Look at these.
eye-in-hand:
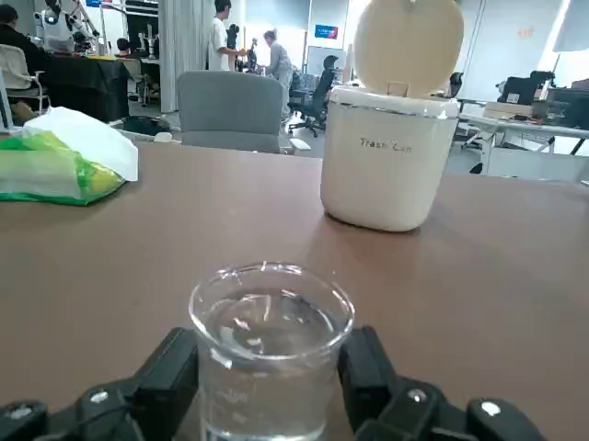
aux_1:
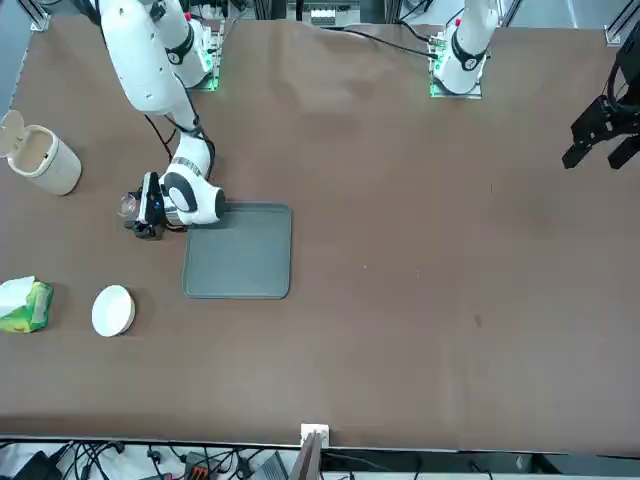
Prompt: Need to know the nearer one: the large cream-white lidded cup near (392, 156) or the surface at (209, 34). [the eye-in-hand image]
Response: the large cream-white lidded cup near (392, 156)

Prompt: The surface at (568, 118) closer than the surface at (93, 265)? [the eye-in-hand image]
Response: no

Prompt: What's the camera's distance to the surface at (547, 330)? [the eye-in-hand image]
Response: 24.8cm

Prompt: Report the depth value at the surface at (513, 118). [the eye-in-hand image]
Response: 216.1cm

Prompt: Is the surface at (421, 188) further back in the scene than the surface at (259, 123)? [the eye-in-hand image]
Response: no

